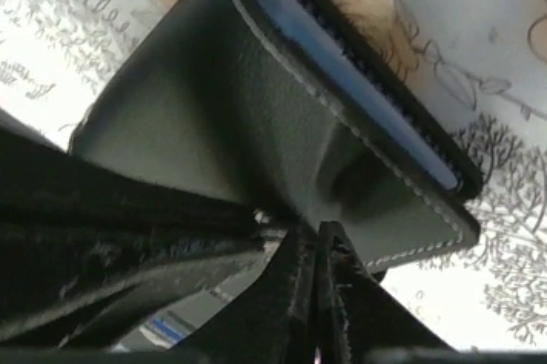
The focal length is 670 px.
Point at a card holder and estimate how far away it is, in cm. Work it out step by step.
Pixel: (254, 112)
Edge pixels: (155, 29), (403, 261)
Size in the image = √((403 - 155)² + (261 - 29)²) = 340 px
Physical size ≈ 7.8 cm
Depth = focal length · physical size / size in the image = 670 · 7.8 / 340 = 15.4 cm
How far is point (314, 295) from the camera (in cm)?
10.0
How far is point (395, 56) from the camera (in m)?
0.133
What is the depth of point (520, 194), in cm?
14.1
